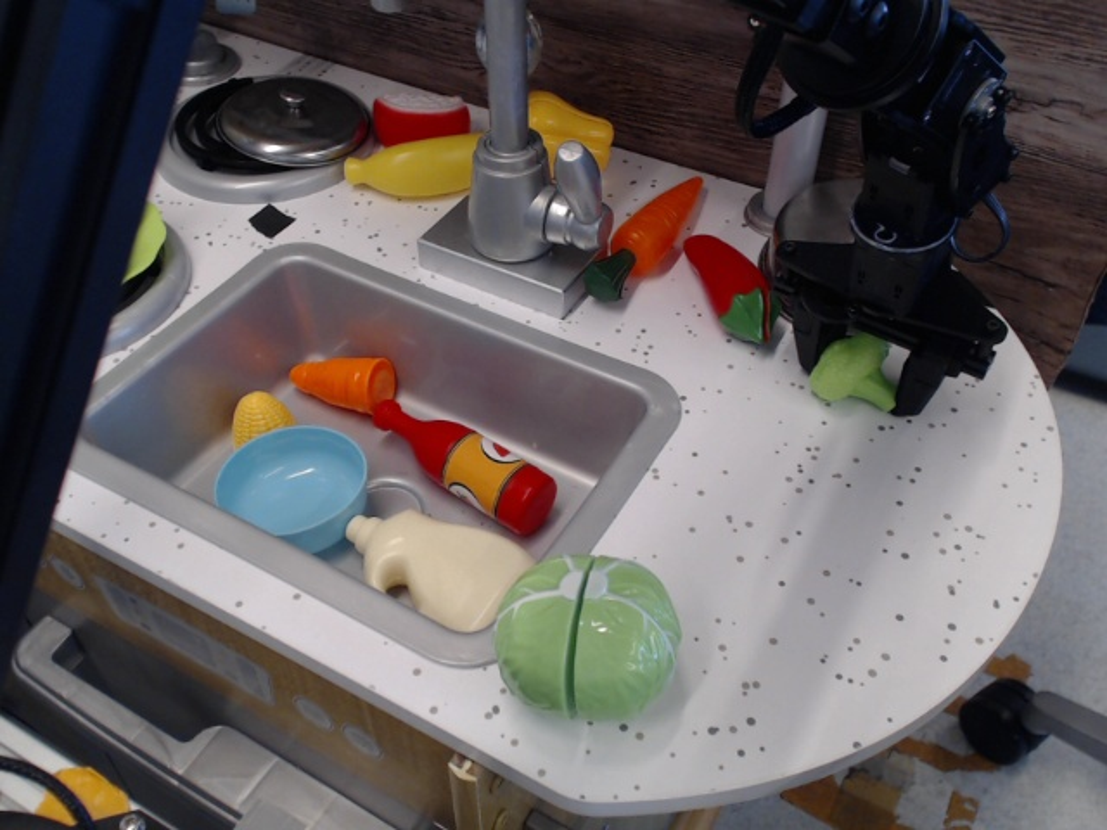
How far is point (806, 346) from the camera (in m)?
0.493
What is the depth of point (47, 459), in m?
0.161
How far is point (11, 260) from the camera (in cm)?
14.0
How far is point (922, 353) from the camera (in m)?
0.451
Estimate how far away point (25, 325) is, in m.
0.147
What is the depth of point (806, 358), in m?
0.501
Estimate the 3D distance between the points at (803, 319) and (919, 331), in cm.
5.0
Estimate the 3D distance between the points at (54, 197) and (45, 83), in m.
0.015
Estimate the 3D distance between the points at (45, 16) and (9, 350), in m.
0.046
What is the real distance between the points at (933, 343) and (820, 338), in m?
0.053
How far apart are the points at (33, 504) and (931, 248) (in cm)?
34.2
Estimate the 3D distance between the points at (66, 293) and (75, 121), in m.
0.025
